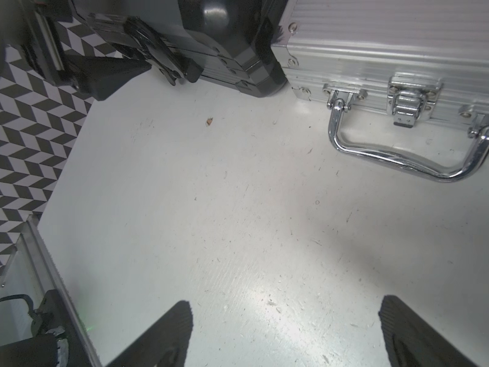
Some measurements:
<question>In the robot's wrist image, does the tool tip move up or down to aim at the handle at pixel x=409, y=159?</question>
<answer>up</answer>
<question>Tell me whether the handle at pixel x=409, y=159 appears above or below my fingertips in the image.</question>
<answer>above</answer>
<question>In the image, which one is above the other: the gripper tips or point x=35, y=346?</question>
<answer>the gripper tips</answer>
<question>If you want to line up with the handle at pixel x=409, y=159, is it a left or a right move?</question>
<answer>right</answer>
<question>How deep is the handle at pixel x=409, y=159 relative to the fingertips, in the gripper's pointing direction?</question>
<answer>8.3 cm</answer>
